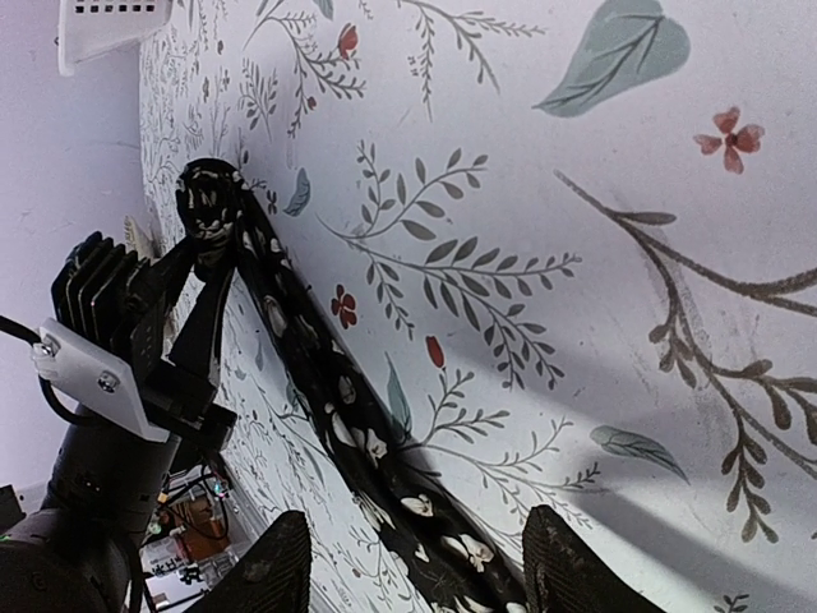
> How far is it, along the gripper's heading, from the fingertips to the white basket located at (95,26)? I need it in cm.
26.7
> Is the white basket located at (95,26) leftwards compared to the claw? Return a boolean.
True
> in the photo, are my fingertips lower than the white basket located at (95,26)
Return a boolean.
True
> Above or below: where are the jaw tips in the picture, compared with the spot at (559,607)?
Above
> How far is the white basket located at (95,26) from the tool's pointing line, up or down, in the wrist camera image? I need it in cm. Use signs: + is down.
-19.5
